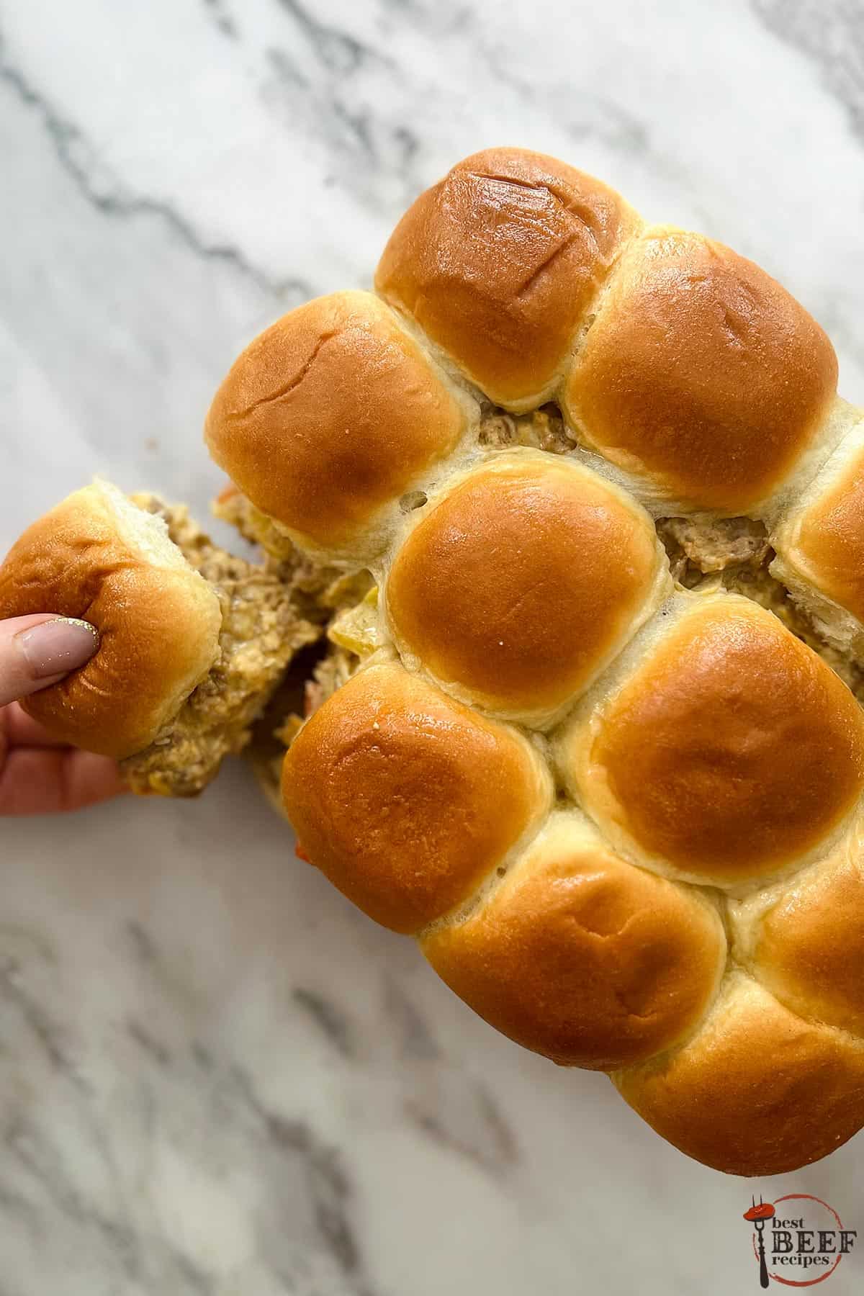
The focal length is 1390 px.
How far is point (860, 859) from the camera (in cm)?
29.1
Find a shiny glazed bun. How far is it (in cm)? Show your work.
Pixel: (585, 952)
Endpoints: (432, 931), (719, 972)
Span in the image = √((719 − 432)² + (972 − 931)²) = 290 px
True span ≈ 6.0 cm
Distance = focal length × true span / span in the image = 1390 × 6.0 / 290 = 28.8 cm
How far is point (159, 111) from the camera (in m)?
0.379
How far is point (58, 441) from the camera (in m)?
0.382
